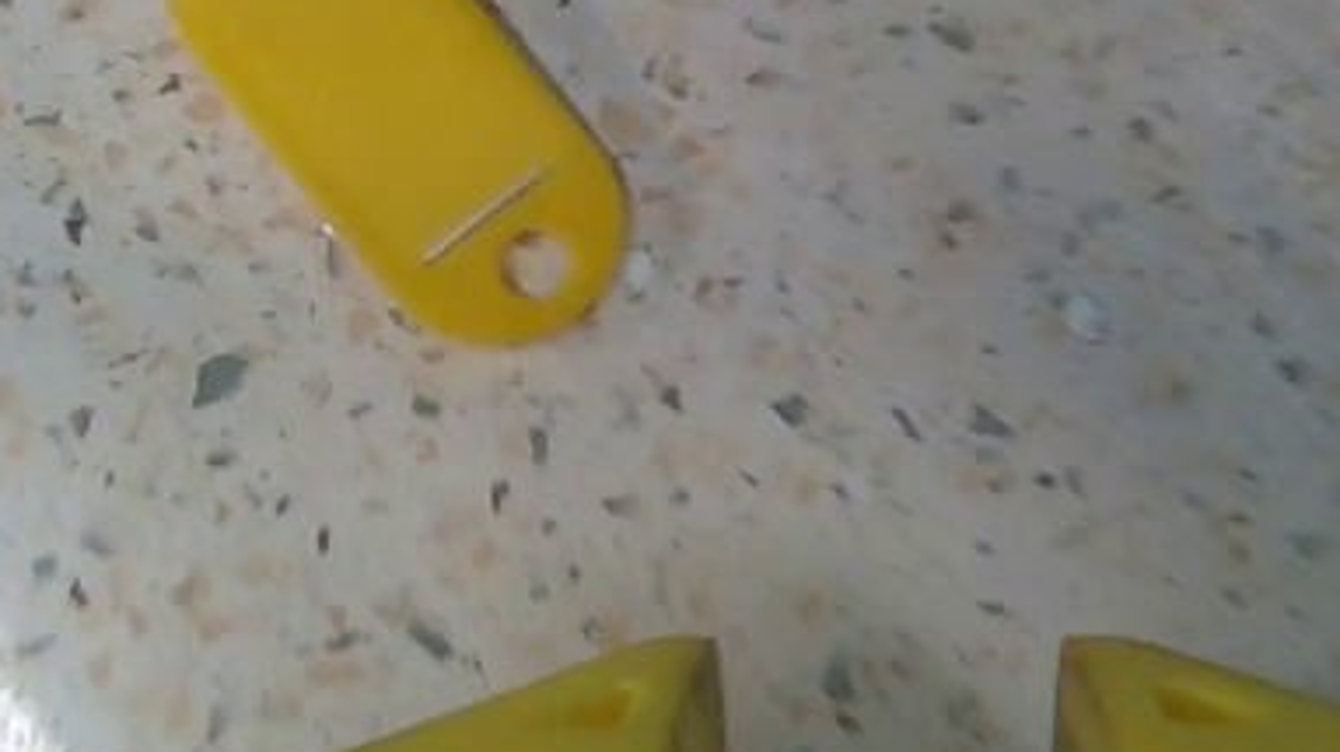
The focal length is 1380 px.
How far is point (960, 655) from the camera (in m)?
0.12
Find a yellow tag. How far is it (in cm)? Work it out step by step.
Position in the image: (379, 99)
Endpoints: (301, 183), (503, 21)
Span in the image = sqrt((503 - 301)**2 + (183 - 21)**2) = 259 px
Physical span ~ 2.2 cm
Depth = focal length * physical span / span in the image = 1380 * 2.2 / 259 = 11.7 cm
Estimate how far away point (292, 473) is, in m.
0.11
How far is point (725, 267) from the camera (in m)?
0.12
